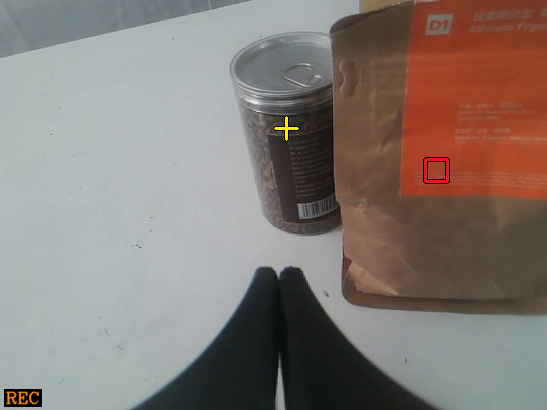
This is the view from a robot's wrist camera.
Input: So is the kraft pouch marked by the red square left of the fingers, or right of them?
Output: Right.
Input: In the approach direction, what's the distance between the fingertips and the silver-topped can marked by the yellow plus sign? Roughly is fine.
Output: 0.13 m.
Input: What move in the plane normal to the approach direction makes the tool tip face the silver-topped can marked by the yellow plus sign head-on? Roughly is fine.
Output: 0.01 m right; 0.02 m up.
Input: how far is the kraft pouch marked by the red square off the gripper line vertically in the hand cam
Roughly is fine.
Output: 0.01 m up.
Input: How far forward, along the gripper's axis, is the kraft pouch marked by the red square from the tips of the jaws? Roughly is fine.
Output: 0.08 m.
